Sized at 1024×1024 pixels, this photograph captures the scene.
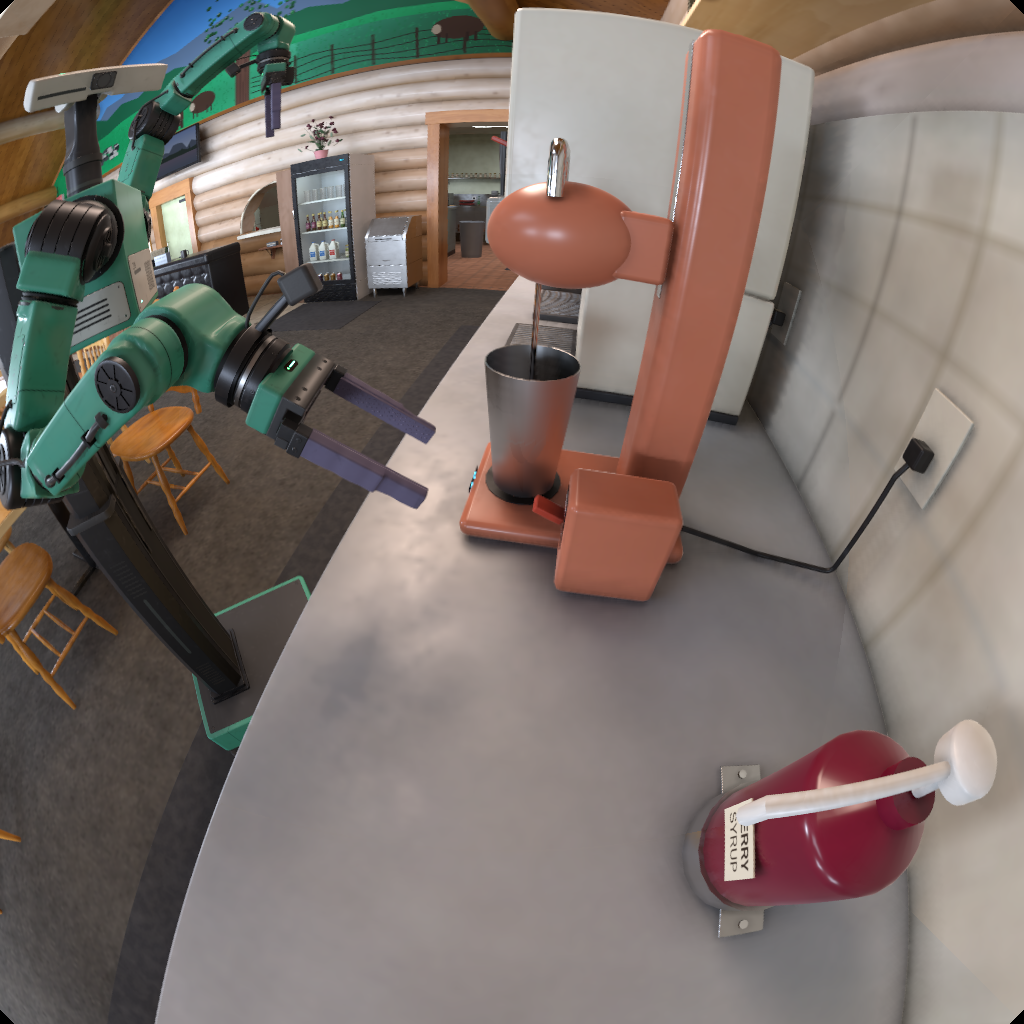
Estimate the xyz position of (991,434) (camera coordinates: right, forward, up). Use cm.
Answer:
(42.9, 20.6, 6.9)

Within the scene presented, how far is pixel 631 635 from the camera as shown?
0.386 m

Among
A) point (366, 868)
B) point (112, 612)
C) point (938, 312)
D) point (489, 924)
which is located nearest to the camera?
point (489, 924)

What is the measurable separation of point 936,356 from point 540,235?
428 mm

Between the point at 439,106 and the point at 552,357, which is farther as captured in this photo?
the point at 439,106

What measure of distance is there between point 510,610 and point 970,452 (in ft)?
1.594

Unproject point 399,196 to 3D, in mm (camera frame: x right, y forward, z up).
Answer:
(-1338, 4042, 3751)

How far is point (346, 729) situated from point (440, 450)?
1.285 ft

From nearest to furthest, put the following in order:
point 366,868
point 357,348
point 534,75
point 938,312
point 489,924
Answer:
point 489,924 < point 366,868 < point 938,312 < point 534,75 < point 357,348

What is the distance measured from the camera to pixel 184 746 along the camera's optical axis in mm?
947

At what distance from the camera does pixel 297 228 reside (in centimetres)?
375.7

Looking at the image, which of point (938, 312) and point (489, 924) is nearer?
point (489, 924)

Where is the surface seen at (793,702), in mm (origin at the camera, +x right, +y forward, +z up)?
(271, 325, -184)

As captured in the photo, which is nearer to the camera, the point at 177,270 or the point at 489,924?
the point at 489,924

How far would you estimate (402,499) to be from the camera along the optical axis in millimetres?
316

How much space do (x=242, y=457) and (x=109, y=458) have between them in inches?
66.89

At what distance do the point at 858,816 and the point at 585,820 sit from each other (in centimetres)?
19.8

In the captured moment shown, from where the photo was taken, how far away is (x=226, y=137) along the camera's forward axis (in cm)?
331.9

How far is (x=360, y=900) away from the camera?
201 millimetres

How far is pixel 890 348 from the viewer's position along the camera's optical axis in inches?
13.84

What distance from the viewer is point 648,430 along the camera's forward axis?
39.6 cm

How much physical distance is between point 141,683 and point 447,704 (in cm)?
155.5

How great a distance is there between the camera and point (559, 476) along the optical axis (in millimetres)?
515
